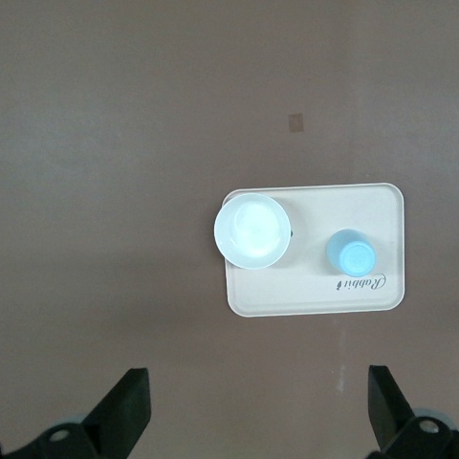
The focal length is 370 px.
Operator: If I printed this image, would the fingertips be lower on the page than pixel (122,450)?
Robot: No.
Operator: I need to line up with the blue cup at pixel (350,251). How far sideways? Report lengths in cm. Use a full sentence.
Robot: Taken left-right from the claw, the blue cup at pixel (350,251) is located 10.9 cm to the right.
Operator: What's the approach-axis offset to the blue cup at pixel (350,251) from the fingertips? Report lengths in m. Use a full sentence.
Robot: Moving straight along its axis, the tool tip reaches the level of the blue cup at pixel (350,251) after 0.393 m.
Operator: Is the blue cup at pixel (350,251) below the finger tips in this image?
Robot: No.
